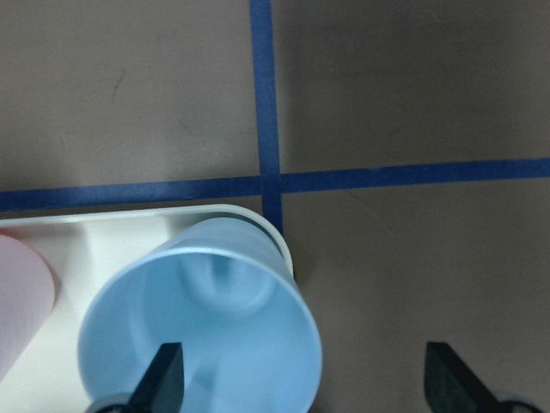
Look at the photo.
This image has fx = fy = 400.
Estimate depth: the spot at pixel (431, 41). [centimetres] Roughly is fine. 19 cm
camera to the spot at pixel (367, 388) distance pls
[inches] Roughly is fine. 9 in
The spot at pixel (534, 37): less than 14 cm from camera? No
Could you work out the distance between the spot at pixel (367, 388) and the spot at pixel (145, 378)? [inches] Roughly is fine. 6 in
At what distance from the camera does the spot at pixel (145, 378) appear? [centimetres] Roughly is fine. 12 cm
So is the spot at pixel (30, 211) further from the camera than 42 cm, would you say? No
